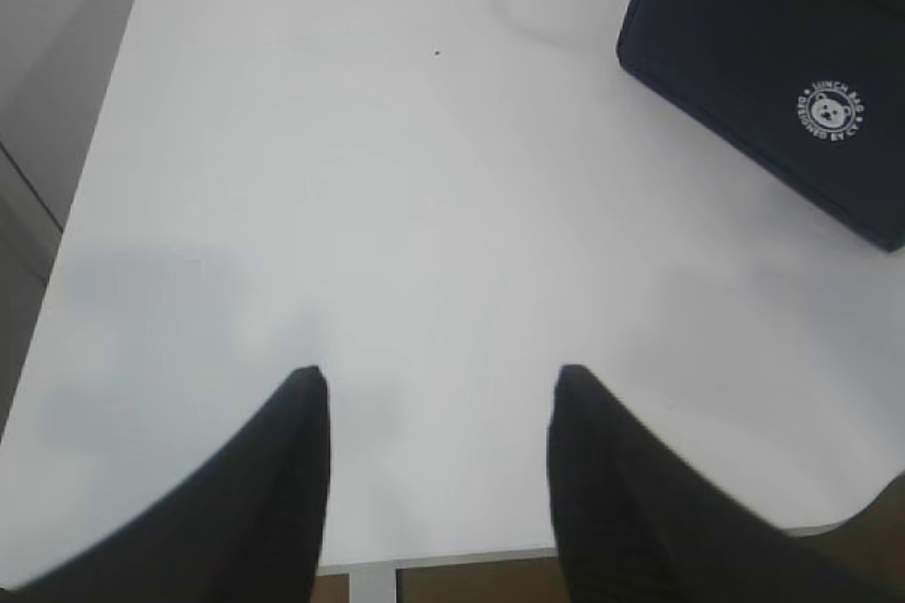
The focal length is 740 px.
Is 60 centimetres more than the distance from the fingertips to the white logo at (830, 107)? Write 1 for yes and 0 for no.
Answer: 1
